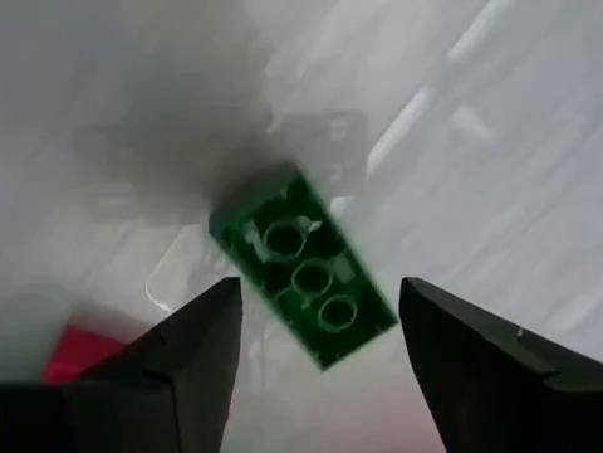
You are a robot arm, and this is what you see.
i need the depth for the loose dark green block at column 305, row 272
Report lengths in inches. around 4.8 in
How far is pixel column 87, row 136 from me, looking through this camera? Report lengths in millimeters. around 116 mm
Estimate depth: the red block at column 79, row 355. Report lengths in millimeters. around 131 mm
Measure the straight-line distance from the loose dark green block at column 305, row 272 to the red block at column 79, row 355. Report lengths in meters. around 0.081 m
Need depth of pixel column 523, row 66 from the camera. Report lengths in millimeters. around 137 mm
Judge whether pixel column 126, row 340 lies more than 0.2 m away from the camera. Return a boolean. false
